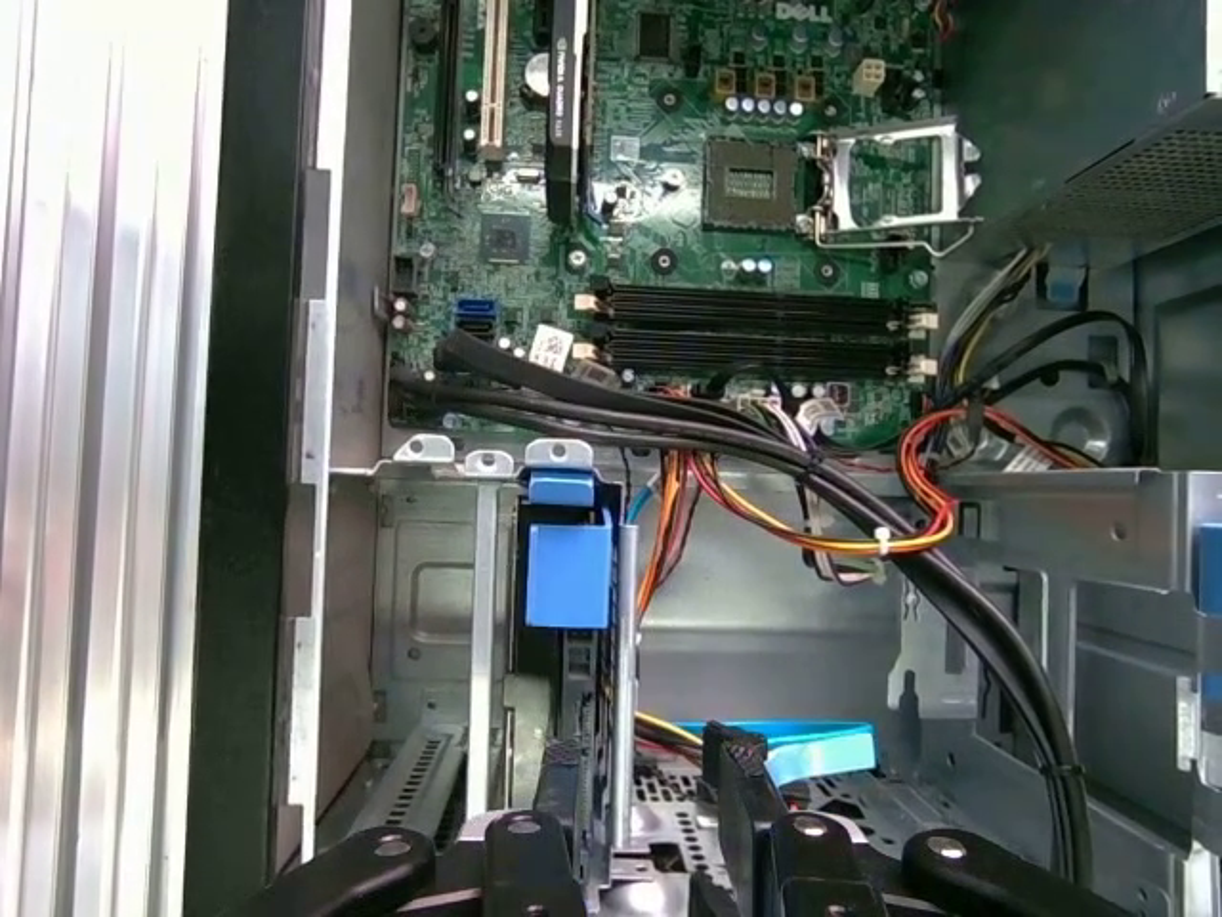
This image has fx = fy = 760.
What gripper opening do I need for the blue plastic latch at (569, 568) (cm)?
2.1 centimeters.
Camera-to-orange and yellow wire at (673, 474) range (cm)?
28.0 centimeters.
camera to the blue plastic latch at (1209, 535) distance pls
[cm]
19.5 centimeters.
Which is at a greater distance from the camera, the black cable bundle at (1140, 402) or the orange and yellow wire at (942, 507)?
The black cable bundle.
